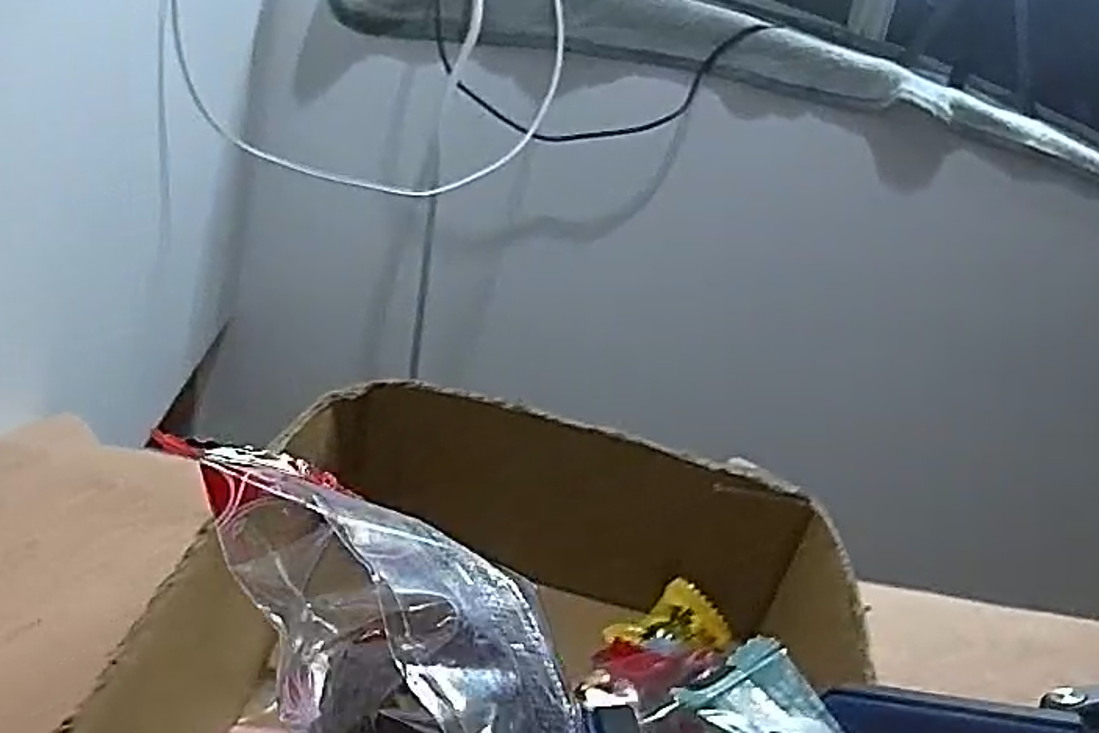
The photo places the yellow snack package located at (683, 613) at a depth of 31 cm.
